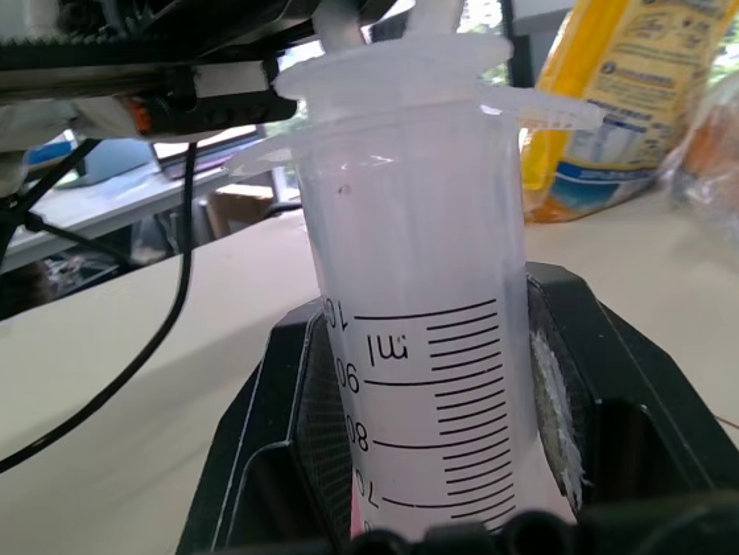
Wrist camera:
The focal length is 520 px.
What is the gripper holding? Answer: The gripper is holding a large clear plastic syringe between its black jaws.
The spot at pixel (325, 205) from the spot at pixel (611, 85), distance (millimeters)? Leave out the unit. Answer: 432
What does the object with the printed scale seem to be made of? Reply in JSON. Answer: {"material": "translucent plastic"}
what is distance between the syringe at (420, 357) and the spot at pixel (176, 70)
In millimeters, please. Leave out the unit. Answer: 79
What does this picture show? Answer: A close-up of a translucent syringe with ml markings held between black gripper jaws above a pale table, with a yellow package and a black cable nearby.
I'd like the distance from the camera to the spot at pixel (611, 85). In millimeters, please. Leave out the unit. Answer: 427
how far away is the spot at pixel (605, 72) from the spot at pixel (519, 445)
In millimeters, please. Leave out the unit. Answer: 428
